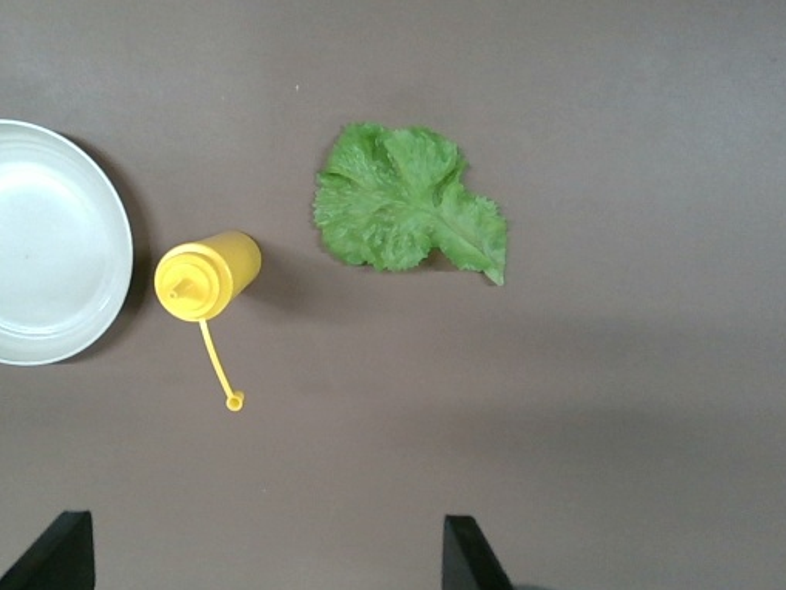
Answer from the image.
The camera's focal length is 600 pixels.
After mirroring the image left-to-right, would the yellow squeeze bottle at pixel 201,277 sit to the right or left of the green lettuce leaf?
right
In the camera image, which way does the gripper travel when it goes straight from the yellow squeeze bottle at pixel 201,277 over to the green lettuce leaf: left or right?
right
